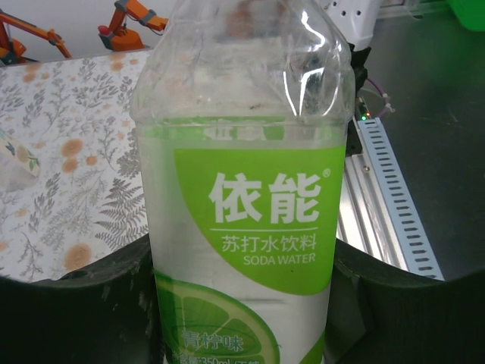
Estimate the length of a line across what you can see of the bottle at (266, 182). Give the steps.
Actual span ≈ 5.0 cm
Endpoints: (143, 182), (341, 182)
Span in the image = 341 - 143 = 198 px
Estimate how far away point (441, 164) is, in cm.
46.5
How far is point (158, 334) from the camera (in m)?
0.093
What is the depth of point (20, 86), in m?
0.643
